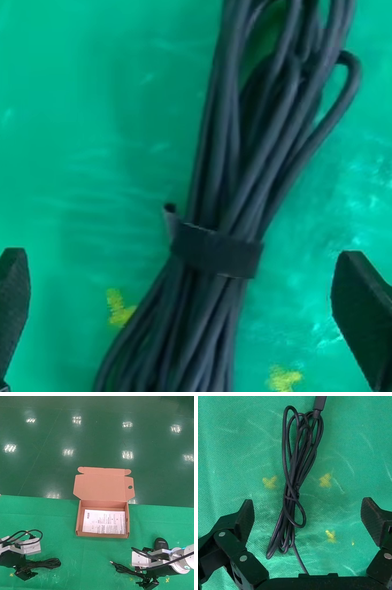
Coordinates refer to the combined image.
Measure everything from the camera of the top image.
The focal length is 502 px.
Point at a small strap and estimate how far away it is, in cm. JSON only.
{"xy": [217, 251], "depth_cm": 14.8}
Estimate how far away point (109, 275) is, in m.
0.176
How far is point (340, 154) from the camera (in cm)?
16.5
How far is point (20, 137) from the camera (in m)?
0.168
